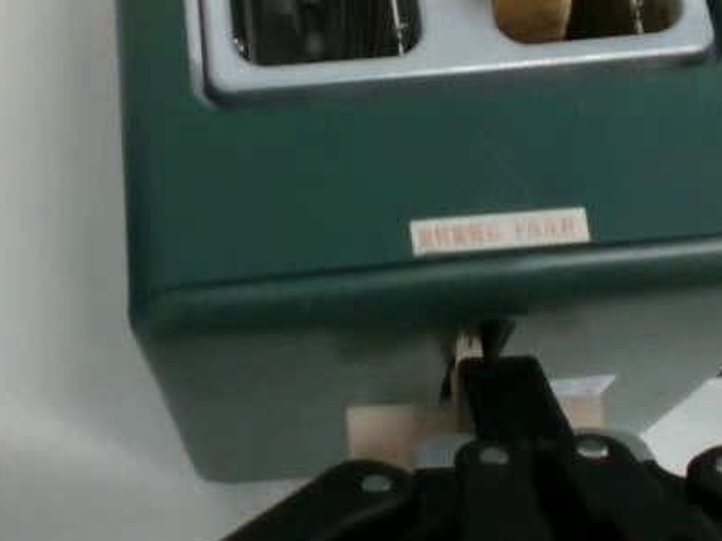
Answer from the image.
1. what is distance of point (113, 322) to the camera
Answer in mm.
338 mm.
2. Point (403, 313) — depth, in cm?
I'd say 18.3 cm.
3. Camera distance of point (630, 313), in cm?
It's 19.5 cm away.
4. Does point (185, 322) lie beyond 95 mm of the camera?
Yes
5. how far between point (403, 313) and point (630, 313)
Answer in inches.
It comes to 1.7 in.
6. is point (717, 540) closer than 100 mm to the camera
No
